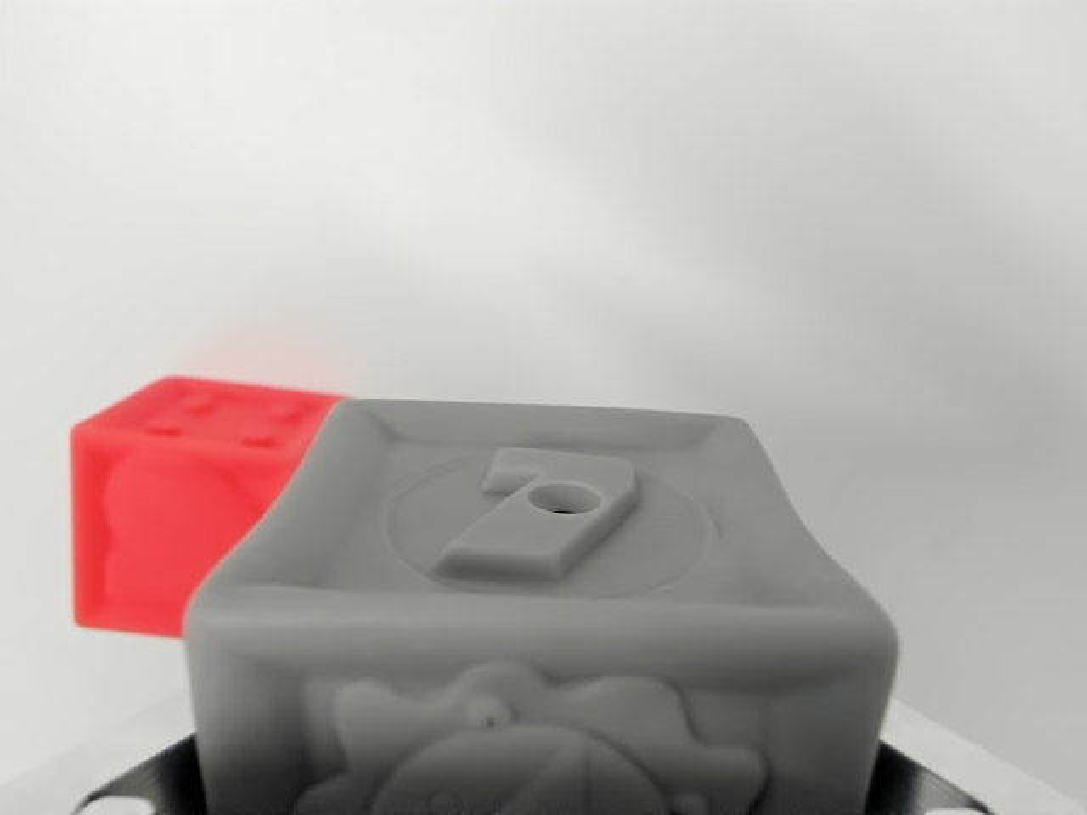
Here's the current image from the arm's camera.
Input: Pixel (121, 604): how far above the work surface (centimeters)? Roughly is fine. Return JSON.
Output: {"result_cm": 5}
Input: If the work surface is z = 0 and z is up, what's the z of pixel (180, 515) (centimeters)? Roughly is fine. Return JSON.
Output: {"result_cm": 5}
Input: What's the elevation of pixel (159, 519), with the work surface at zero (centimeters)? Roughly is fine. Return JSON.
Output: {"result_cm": 5}
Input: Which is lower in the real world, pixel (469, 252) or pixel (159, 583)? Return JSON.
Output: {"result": "pixel (469, 252)"}
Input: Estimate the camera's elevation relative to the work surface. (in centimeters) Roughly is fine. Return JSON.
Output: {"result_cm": 25}
